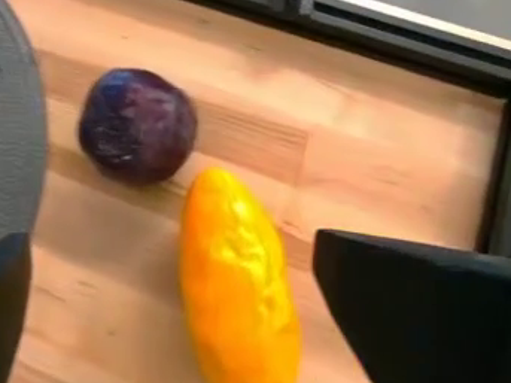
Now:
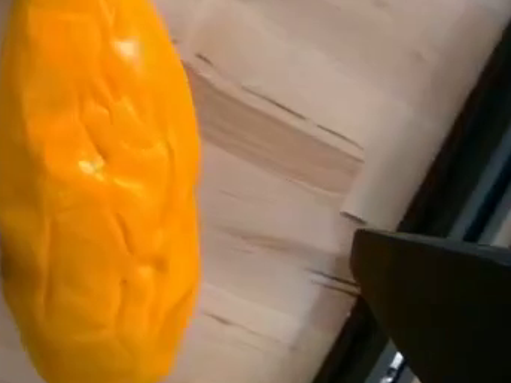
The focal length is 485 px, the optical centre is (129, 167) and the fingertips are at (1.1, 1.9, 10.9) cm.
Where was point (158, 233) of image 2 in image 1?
[266, 289]
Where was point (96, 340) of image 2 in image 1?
[243, 339]
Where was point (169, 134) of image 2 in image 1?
[265, 244]
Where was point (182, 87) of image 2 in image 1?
[270, 226]
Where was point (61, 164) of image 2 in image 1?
[216, 253]
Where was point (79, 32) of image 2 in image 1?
[221, 200]
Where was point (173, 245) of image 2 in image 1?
[275, 295]
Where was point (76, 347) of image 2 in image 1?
[234, 344]
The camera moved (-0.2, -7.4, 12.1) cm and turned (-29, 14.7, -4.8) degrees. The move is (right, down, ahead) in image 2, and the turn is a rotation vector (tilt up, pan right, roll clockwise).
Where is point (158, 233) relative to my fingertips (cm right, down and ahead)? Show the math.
Same point in image 1: (266, 289)
Lens distortion: small
With the camera's turn undone = (266, 289) rotated by (29, -14.7, 4.8) degrees = (136, 43)
Disparity in y = 43 - 233 = -190 px
Pixels from centre = 43 - 167 = -124 px
Depth = (focal length * move down - pixels from centre * move ahead) / disparity = (485 * (-7.4) - (-124) * 12.1) / (-190) = (-3589 - (-1500.4)) / (-190) = -2088.6 / (-190) = 11.0 cm
Right of the camera = (x - centre x) * depth / focal length = (158 - 129) * 11.0 / 485 = 0.7 cm
Down from the camera = (y - centre y) * depth / focal length = (233 - 167) * 11.0 / 485 = 1.5 cm
Offset = (right, down, depth) - fingertips = (0.7, 1.5, 11.0) - (1.1, 1.9, 10.9) = (-0.4, -0.4, 0.1) cm
If I closed now, would that point be between the fingertips? yes
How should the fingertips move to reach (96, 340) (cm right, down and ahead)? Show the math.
Same point in image 1: (243, 339)
Lens distortion: small
With the camera's turn undone = (243, 339) rotated by (29, -14.7, 4.8) degrees = (108, 87)
Disparity in y = 87 - 340 = -253 px
Pixels from centre = 87 - 167 = -80 px
Depth = (focal length * move down - pixels from centre * move ahead) / disparity = (485 * (-7.4) - (-80) * 12.1) / (-253) = (-3589 - (-968)) / (-253) = -2621 / (-253) = 10.4 cm
Right of the camera = (x - centre x) * depth / focal length = (96 - 129) * 10.4 / 485 = -0.7 cm
Down from the camera = (y - centre y) * depth / focal length = (340 - 167) * 10.4 / 485 = 3.7 cm
Offset = (right, down, depth) - fingertips = (-0.7, 3.7, 10.4) - (1.1, 1.9, 10.9) = (-1.8, 1.8, -0.5) cm
If I closed now, would that point be between the fingertips? maybe
